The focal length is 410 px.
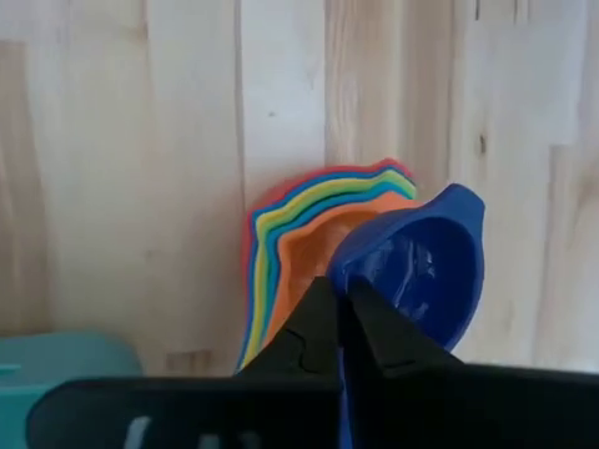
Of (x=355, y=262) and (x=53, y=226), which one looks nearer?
(x=355, y=262)

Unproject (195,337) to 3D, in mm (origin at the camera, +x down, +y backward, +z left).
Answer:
(59, -211, 55)

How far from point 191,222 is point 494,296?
0.646ft

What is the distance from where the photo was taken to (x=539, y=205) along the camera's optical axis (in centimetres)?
26.7

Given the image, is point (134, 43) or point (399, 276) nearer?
point (399, 276)

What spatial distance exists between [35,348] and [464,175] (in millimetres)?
240

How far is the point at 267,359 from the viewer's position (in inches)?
2.49

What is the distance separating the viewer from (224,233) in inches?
8.24

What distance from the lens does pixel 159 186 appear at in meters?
0.20

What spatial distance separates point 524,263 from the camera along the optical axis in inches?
10.59

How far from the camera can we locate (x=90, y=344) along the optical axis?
0.18 meters

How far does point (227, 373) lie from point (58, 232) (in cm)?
11.2

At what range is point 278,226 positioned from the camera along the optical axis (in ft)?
0.50

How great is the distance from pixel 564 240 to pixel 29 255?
318mm

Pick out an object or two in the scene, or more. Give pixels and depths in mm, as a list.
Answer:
- glossy dark blue cup (416, 270): 135 mm

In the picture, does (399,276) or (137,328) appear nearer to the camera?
(399,276)

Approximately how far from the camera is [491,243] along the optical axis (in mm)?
259

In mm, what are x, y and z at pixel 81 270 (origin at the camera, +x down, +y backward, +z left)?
(22, -191, 105)
